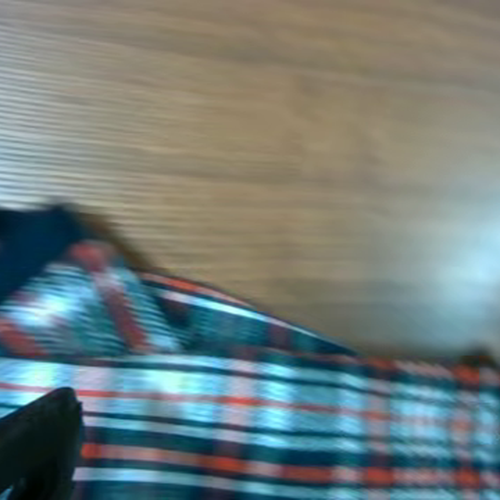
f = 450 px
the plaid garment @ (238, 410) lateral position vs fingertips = left 2.7 centimetres
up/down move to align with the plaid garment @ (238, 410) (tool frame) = down 7.3 centimetres
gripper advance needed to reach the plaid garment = 7.1 centimetres
